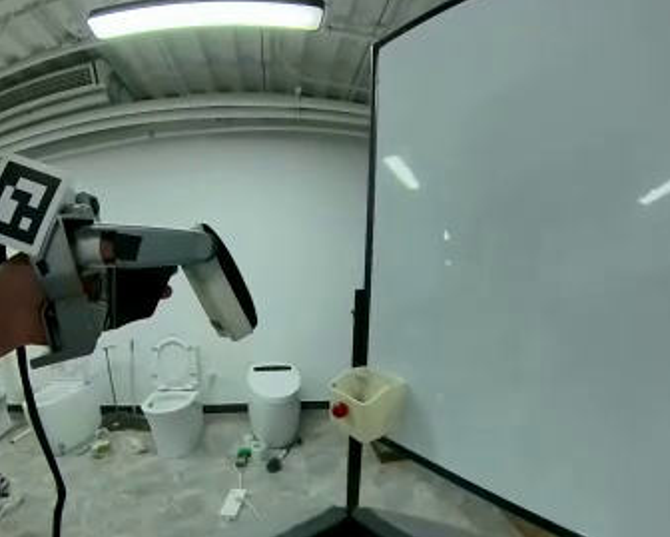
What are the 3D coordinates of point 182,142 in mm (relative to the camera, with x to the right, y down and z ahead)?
(-1326, -1160, 2590)

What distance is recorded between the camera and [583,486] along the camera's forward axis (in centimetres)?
25.3

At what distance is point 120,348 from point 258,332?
126.0 cm

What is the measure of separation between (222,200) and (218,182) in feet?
0.543

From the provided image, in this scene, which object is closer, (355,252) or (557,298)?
(557,298)

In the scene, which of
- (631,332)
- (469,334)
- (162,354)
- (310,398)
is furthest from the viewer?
(310,398)

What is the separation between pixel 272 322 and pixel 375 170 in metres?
2.155

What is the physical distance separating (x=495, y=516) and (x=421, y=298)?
150.3cm

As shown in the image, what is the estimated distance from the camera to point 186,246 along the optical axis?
233mm

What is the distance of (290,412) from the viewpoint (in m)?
1.937

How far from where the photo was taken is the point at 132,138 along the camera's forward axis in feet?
8.017

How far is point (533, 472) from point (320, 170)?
276.4cm

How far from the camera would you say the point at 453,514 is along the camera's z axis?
114.8 cm

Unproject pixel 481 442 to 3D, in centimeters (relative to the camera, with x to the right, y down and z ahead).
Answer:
(23.7, 26.5, 39.1)

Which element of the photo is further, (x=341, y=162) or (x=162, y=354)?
(x=341, y=162)

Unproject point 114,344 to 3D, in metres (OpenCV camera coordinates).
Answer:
(-1.969, 0.558, 2.312)

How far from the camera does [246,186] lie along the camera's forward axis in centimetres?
265.9

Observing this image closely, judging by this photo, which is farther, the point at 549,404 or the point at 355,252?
the point at 355,252

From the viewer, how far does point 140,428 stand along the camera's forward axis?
199.7cm

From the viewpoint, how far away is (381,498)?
1.316 metres

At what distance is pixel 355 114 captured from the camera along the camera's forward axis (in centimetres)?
253.5

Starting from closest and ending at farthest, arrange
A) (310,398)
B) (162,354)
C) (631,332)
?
1. (631,332)
2. (162,354)
3. (310,398)

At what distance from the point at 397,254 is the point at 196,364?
200.9cm
